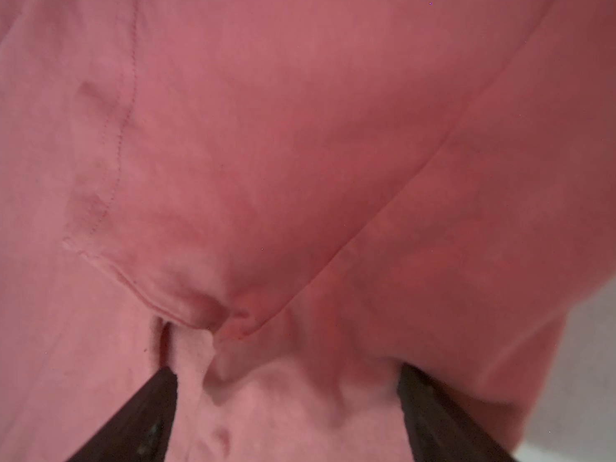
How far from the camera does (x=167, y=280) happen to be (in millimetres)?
103

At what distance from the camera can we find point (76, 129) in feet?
0.363

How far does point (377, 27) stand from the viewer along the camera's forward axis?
0.084 m

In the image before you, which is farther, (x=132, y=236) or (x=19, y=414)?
(x=19, y=414)

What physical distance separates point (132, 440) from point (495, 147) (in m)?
0.119

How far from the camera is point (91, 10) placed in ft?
0.341

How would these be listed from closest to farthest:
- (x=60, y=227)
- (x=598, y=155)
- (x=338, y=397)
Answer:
(x=598, y=155)
(x=338, y=397)
(x=60, y=227)

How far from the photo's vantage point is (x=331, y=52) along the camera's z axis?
0.087m

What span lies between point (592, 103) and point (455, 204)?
0.038m

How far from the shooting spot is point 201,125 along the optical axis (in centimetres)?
9.9

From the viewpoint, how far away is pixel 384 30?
83 millimetres

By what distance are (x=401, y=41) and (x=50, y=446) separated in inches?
9.15

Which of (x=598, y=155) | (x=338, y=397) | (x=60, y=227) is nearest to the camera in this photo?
(x=598, y=155)

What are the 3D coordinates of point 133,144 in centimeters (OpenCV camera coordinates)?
(-6.9, -3.2, 10.4)

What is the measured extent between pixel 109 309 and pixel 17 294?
2.50 inches

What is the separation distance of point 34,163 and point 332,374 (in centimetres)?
15.9

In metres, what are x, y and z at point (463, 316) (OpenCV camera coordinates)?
(0.044, 0.023, 0.085)

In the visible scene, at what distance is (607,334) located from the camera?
90 millimetres

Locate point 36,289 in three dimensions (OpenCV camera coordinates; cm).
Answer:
(-13.8, 2.8, 13.2)

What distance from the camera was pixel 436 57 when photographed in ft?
0.270

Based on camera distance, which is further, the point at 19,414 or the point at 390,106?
the point at 19,414

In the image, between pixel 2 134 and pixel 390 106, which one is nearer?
pixel 390 106

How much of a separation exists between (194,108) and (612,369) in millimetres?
154
